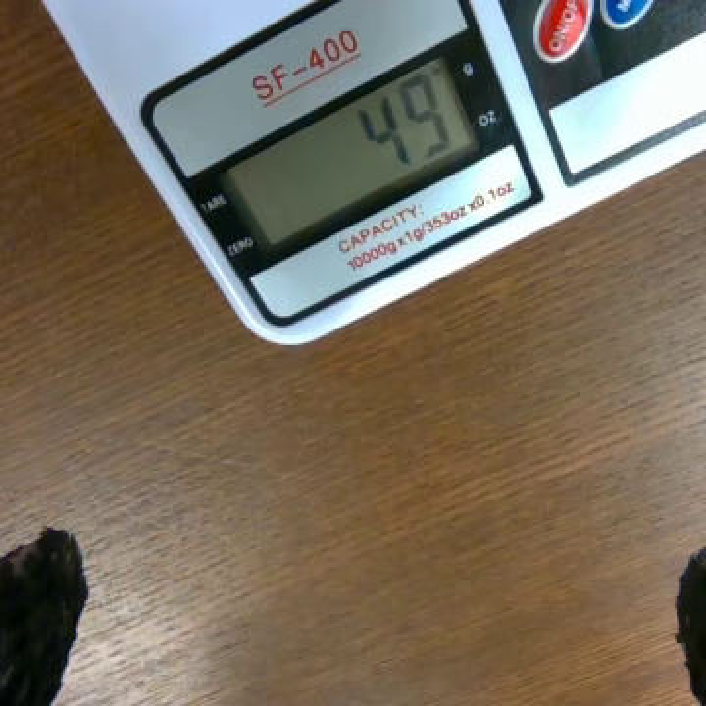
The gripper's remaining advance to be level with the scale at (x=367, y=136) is 0.07 m.
